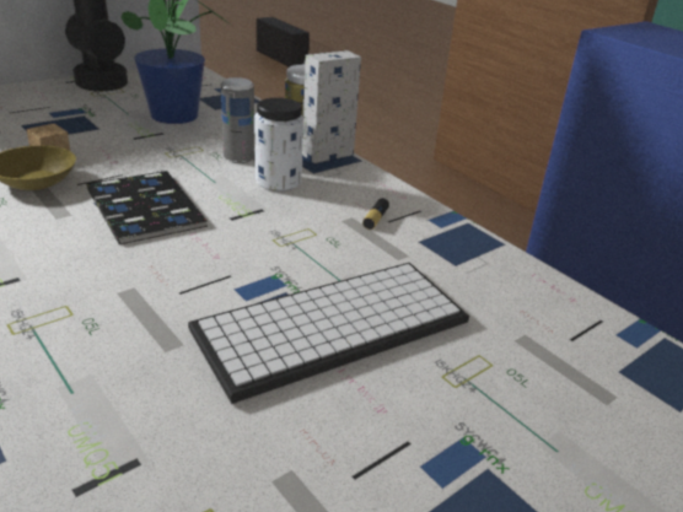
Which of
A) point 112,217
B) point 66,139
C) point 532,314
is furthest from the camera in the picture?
point 66,139

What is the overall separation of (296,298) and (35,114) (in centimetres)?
75.4

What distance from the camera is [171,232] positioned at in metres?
0.91

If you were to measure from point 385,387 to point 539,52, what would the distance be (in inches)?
83.67

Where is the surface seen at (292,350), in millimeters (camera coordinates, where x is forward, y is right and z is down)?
(696, -51, 101)

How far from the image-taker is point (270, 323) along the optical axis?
736 mm

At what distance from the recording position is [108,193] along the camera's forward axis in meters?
0.98

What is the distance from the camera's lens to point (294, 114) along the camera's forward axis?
0.98 metres

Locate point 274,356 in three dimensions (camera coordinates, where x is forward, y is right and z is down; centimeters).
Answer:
(68.6, -7.0, 10.6)

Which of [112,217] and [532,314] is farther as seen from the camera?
[112,217]

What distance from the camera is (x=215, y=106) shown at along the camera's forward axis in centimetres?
134.2

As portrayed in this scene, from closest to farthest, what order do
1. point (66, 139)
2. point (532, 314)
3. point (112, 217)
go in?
1. point (532, 314)
2. point (112, 217)
3. point (66, 139)

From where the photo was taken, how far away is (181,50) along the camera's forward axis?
126.5cm

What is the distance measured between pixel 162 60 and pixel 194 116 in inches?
4.49

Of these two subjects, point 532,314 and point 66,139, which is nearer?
point 532,314

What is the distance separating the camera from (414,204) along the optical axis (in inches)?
40.76

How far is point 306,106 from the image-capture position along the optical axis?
1112mm

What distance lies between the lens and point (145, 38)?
148.4cm

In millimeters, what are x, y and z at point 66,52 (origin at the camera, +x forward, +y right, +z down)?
(1399, -571, -426)

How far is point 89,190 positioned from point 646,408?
815 millimetres

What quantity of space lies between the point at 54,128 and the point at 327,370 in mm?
675

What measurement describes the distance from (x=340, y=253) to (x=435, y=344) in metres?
0.22
